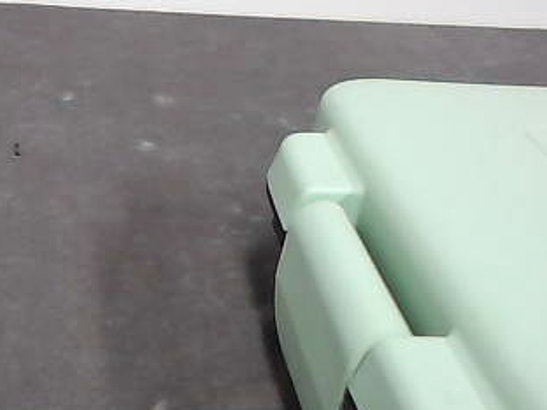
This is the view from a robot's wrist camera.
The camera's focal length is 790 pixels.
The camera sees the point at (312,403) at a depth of 26.0cm.
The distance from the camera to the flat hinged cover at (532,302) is 22.1cm.
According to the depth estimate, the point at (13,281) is 33.4cm from the camera.
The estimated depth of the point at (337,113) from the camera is 32.5cm.
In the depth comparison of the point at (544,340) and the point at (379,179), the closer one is the point at (544,340).
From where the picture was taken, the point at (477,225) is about 25.3cm away.
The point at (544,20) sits 79.2cm from the camera.
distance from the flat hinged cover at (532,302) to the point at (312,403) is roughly 7.8cm
